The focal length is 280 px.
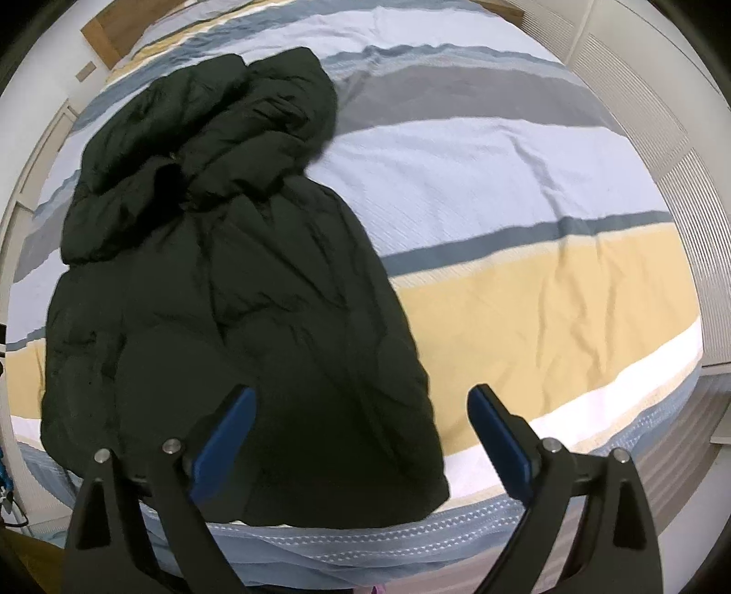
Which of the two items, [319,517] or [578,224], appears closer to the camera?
[319,517]

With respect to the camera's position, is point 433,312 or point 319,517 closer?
point 319,517

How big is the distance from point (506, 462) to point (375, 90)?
44.0 cm

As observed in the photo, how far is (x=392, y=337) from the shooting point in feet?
0.666

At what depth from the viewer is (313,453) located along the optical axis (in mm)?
187

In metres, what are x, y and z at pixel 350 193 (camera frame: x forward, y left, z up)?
(0.277, 0.012, 0.119)

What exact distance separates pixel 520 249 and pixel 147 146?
0.431 meters

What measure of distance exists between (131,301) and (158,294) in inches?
1.66

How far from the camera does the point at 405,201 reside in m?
0.270

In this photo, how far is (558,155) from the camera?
0.907 ft

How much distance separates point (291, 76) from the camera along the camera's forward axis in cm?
26.4

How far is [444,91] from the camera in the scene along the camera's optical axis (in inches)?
12.25

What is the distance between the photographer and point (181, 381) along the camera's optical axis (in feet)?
0.619

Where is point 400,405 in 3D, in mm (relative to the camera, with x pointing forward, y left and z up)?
(188, -27, -69)

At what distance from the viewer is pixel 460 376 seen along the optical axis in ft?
0.774

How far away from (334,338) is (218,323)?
101 mm

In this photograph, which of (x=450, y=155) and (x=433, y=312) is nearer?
(x=433, y=312)

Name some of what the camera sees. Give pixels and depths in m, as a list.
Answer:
- coat (228, 297): 0.218 m
